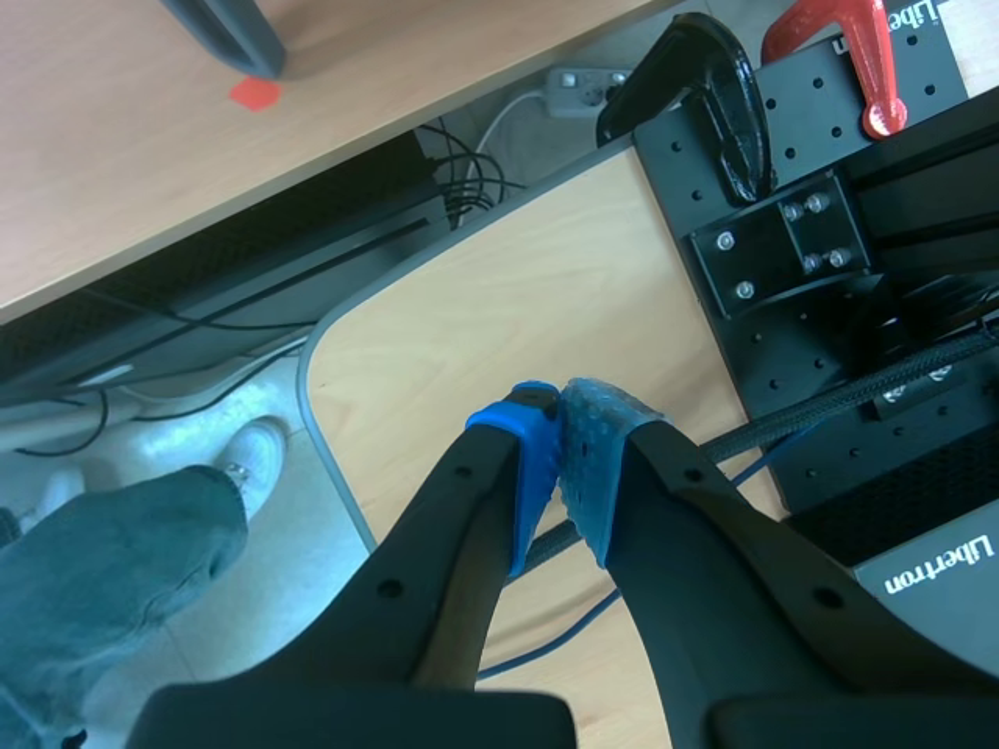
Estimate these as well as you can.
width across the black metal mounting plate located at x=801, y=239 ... 0.055 m
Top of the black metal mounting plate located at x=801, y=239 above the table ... 0.061 m
